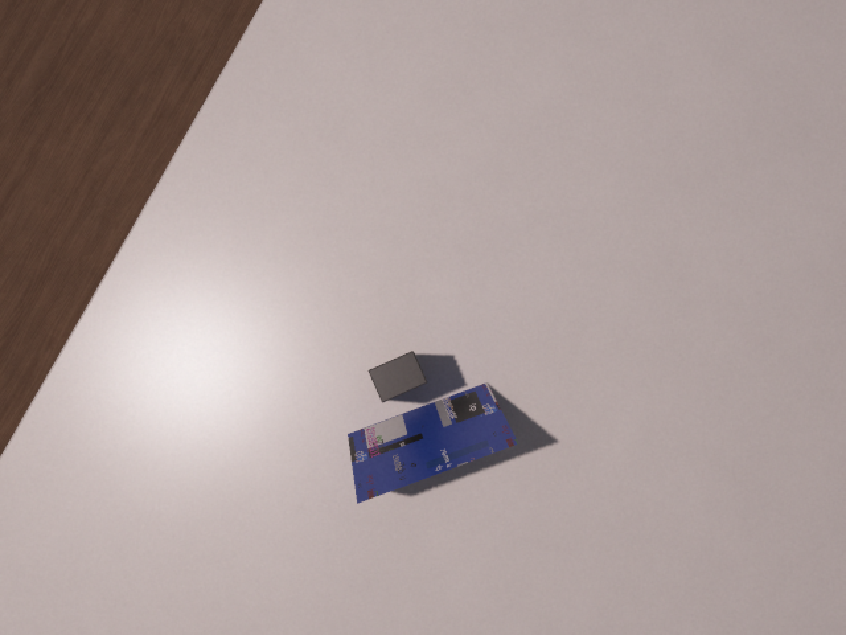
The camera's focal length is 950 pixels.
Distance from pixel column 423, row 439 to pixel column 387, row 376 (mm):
55
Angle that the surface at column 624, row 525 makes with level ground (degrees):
0
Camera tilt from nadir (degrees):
4
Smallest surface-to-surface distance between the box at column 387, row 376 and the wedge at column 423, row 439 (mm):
12
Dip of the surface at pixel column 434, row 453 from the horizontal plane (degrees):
67
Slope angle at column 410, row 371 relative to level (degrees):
0
